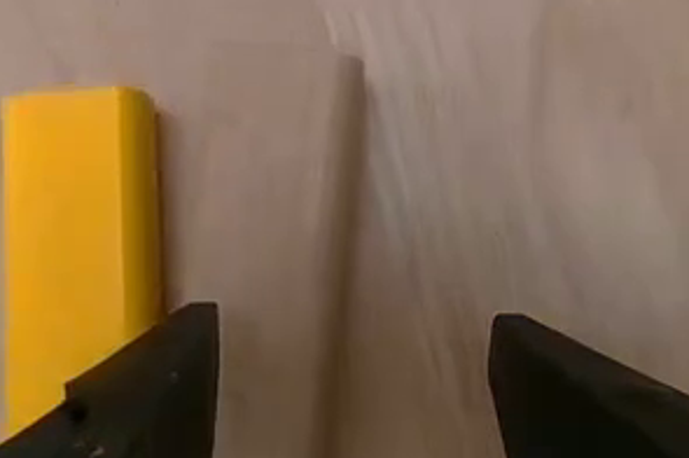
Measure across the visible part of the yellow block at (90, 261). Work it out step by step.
Physical size: about 2.5 cm
Endpoints: (3, 261), (162, 261)
Size in pixels = 162 - 3 = 159 px
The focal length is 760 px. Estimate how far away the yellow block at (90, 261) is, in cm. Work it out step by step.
Depth = focal length * physical size / size in pixels = 760 * 2.5 / 159 = 11.9 cm
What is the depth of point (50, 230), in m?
0.122
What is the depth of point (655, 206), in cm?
12.6
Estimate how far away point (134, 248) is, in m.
0.122
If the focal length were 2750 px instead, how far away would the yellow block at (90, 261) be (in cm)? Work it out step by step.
Depth = focal length * physical size / size in pixels = 2750 * 2.5 / 159 = 43.2 cm
